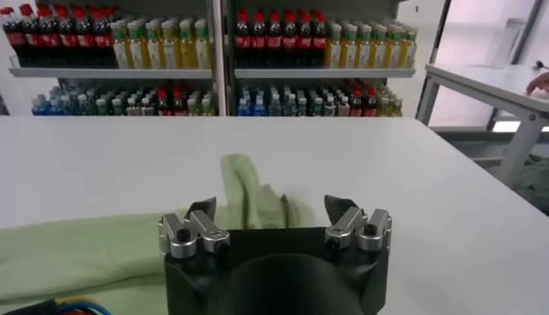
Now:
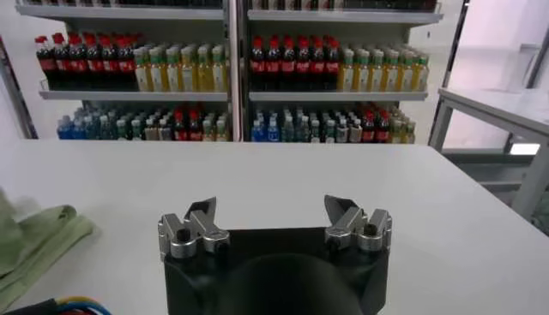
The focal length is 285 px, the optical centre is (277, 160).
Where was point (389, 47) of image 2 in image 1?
[377, 22]
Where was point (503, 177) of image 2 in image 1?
[486, 154]
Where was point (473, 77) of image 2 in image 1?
[459, 53]
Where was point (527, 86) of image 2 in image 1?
[512, 61]
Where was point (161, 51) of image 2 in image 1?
[140, 25]
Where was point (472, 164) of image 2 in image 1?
[457, 142]
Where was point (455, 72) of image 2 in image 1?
[443, 48]
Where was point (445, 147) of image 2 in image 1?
[431, 125]
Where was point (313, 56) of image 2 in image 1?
[300, 31]
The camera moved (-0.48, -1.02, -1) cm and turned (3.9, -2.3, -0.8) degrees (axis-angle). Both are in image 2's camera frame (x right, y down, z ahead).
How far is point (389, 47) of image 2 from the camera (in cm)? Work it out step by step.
In image 1: (377, 22)
Lens distortion: small
Corrected for the turn = (377, 22) rotated by (-3.9, 2.3, 0.8) degrees = (389, 45)
Disparity in y = 45 − 47 = -2 px, too small to triangulate
Estimated depth ≈ 149.5 cm
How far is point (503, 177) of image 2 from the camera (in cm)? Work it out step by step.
In image 1: (486, 154)
Lens distortion: small
Corrected for the turn = (486, 154) rotated by (-3.9, 2.3, 0.8) degrees = (504, 177)
Disparity in x = 504 − 503 = 1 px, too small to triangulate
Estimated depth ≈ 209.5 cm
